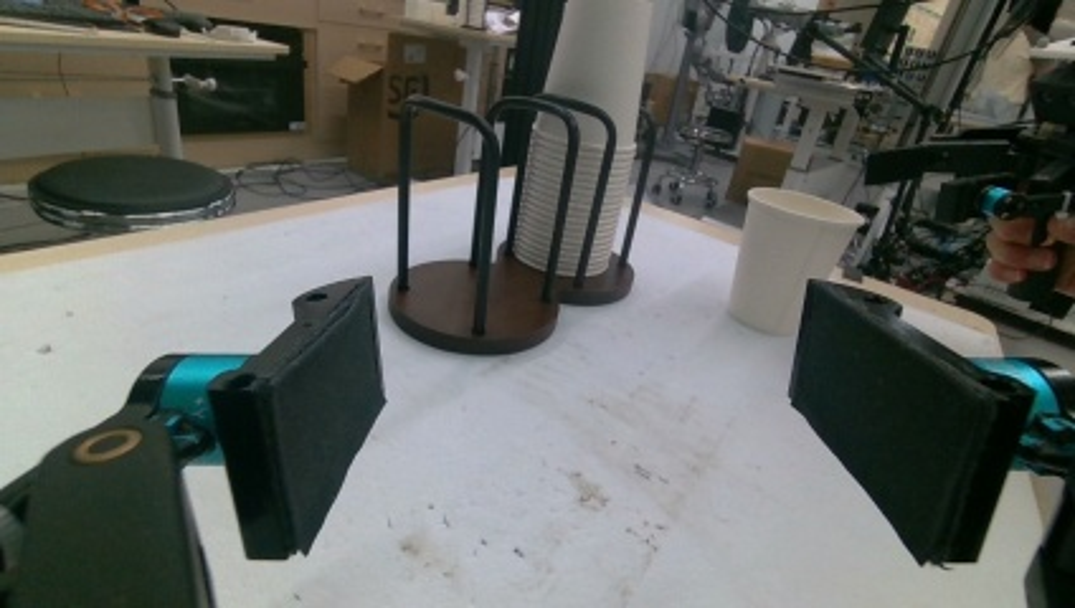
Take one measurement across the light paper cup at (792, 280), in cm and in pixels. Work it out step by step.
Real span ≈ 10.8 cm
Endpoints: (782, 333), (808, 196)
Span in the image = √((808 - 782)² + (333 - 196)²) = 139 px
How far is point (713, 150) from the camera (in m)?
3.97
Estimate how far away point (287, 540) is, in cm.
6.9
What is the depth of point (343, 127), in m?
2.89
